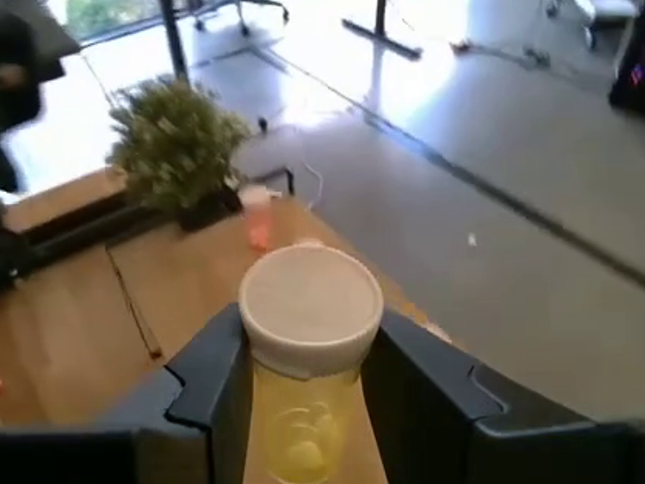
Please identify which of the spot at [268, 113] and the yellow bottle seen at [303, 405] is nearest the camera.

The yellow bottle seen at [303, 405]

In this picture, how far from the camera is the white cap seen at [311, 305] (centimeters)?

Approx. 8.9 centimeters

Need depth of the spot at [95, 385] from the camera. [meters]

Approx. 0.533 meters

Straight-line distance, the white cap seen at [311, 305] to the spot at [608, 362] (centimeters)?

Approx. 169.1 centimeters

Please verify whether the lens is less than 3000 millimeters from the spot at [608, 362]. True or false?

True

